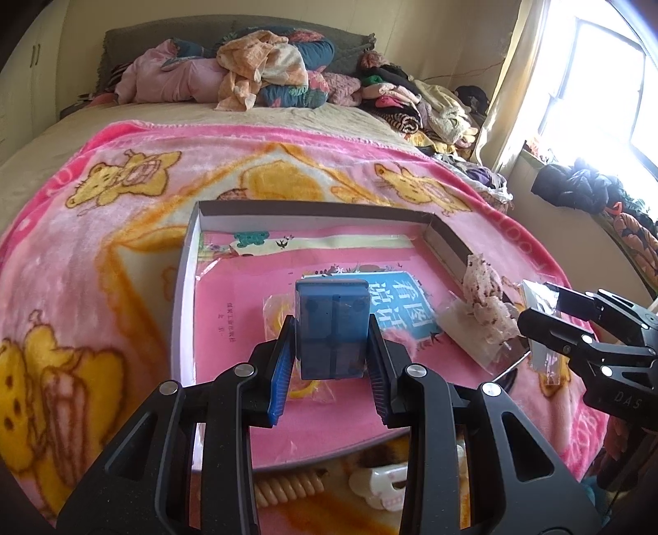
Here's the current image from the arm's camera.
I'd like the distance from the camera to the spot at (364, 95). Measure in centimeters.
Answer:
141.2 cm
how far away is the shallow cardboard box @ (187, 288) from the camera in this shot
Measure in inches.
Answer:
6.5 in
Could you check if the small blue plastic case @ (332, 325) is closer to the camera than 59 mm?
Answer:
No
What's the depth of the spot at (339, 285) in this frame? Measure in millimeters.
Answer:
103 mm
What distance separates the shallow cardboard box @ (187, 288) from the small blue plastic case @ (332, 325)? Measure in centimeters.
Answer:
12.5 cm
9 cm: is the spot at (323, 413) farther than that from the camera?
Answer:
Yes
